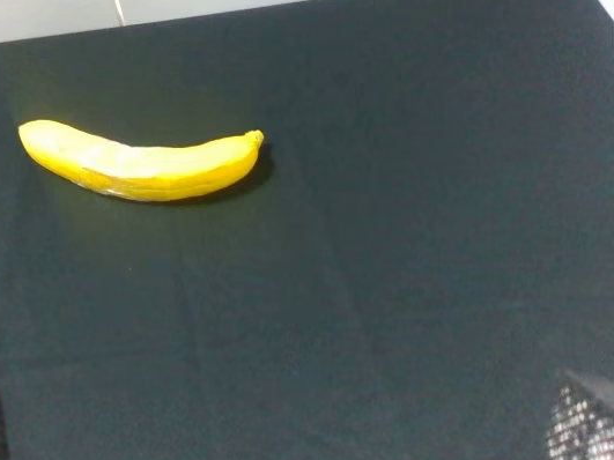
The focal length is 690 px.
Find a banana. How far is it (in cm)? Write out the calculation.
Position in the image: (141, 164)
Endpoints: (31, 157), (252, 168)
Apparent size = sqrt((252 - 31)^2 + (168 - 157)^2) = 221 px
Physical size ≈ 17.2 cm
Depth = focal length * physical size / apparent size = 690 * 17.2 / 221 = 53.7 cm
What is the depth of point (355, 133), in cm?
53.6
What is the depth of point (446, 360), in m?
0.404
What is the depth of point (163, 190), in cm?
49.3
